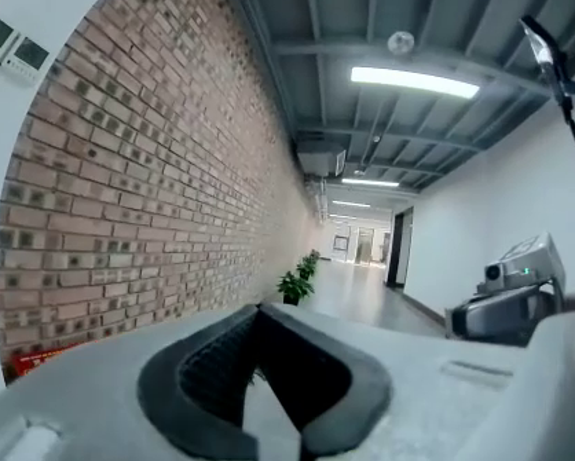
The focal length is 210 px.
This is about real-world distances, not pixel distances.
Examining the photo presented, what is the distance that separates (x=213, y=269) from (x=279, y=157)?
185.9 centimetres

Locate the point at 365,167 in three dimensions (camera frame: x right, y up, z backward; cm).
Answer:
(156.7, 122.5, -394.1)

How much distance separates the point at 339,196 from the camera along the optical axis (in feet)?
16.05

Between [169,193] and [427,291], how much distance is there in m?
4.75

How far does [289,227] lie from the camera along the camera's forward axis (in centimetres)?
423.4

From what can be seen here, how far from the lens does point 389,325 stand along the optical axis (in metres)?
3.12

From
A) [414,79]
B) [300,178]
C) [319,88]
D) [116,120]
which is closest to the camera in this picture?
[116,120]

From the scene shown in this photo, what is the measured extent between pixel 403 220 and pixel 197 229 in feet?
18.11

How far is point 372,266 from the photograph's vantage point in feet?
17.07

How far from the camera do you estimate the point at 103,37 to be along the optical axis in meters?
0.35

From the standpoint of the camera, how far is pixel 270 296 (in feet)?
11.56

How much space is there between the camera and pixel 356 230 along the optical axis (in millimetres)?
5054

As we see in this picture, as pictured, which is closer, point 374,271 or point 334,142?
point 334,142

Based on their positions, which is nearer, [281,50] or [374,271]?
[281,50]

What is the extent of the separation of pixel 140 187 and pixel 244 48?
1399 mm

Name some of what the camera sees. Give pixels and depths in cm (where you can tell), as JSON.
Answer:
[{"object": "strip ceiling light", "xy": [410, 83], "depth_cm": 144.4}, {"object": "box", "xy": [44, 358]}]

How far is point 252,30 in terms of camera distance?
1245 millimetres

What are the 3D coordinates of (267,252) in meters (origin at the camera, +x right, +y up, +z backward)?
(-0.272, -0.308, -2.872)
